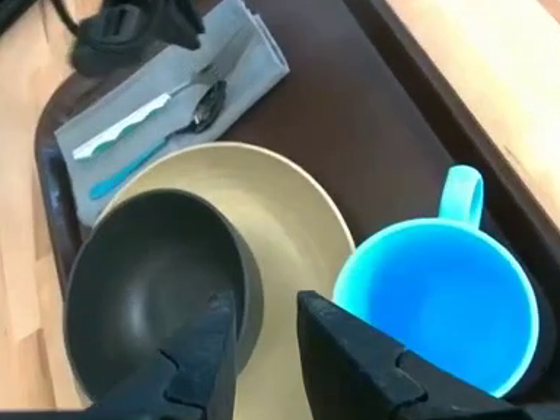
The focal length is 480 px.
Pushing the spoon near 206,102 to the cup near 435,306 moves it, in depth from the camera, closer
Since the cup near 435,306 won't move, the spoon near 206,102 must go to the right in the image to meet it.
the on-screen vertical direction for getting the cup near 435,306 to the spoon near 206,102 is up
